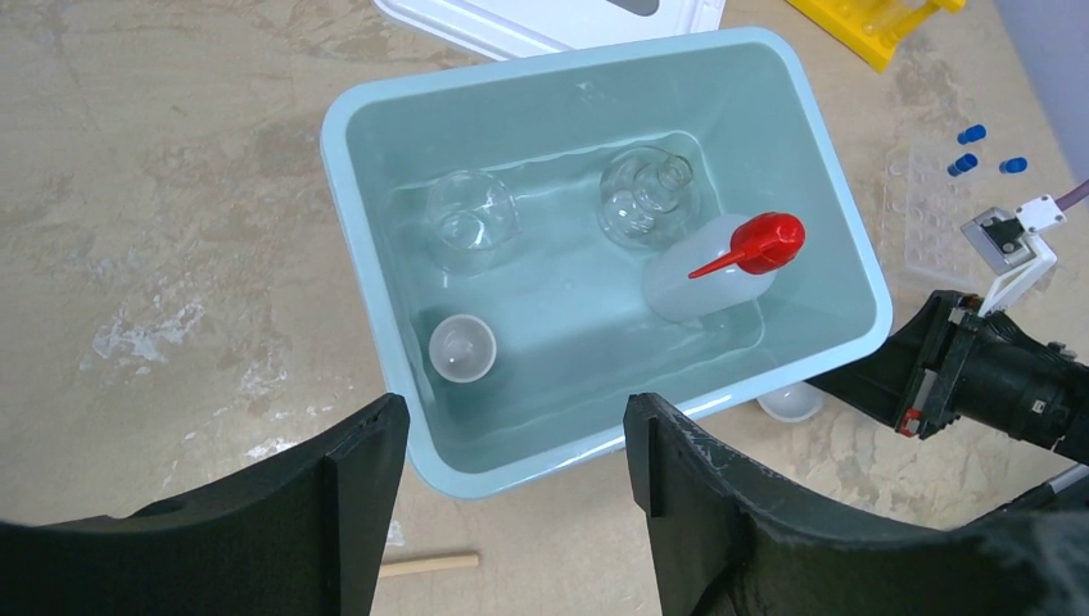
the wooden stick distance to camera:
375 millimetres
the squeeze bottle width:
58 millimetres
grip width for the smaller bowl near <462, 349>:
44 millimetres
